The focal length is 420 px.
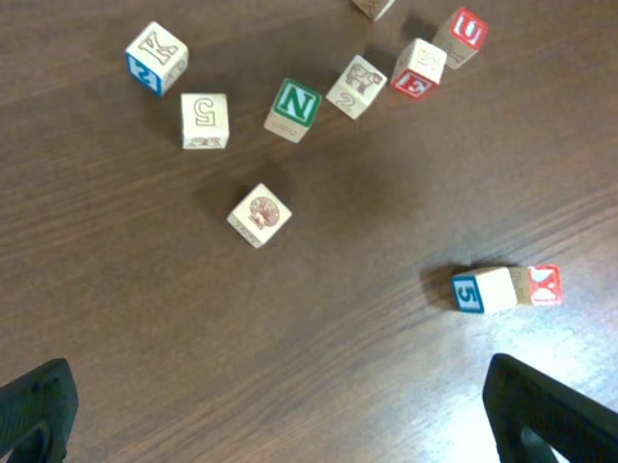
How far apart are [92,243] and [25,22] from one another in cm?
16.6

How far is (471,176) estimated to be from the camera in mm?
373

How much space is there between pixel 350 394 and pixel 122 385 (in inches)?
6.27

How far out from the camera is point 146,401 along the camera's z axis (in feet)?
0.872

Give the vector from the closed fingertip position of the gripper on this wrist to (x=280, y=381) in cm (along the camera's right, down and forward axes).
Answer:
(-1.4, 7.2, 19.9)

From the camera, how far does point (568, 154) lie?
0.411 m

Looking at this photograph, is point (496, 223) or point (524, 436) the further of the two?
point (496, 223)

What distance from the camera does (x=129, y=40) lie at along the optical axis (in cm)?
30.1

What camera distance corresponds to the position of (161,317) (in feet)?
0.910

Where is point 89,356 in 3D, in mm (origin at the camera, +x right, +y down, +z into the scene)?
(-142, 81, 260)

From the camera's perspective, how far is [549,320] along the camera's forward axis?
372 millimetres

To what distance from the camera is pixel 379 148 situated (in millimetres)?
350

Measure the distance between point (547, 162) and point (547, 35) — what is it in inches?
5.37

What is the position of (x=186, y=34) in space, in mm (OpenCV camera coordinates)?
(-95, -152, 316)

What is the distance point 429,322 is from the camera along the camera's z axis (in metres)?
0.337

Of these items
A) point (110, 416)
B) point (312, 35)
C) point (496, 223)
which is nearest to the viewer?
point (110, 416)

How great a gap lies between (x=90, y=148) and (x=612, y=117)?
0.486 m

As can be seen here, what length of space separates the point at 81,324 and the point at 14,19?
0.218 metres

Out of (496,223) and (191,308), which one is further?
(496,223)

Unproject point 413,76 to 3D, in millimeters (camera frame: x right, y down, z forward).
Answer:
(84, -125, 341)

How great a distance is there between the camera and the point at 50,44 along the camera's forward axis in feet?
0.931

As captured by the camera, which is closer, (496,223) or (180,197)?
(180,197)

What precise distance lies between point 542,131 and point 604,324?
0.607 feet

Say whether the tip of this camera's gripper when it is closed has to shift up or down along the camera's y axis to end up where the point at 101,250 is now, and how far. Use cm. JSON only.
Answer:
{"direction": "up", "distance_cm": 2.1}

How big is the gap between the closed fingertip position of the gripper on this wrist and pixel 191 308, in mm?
204

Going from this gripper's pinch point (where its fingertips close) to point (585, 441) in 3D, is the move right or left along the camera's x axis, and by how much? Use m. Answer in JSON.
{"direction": "right", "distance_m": 0.050}

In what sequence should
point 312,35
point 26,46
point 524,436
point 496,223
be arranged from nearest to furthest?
point 524,436 < point 26,46 < point 312,35 < point 496,223
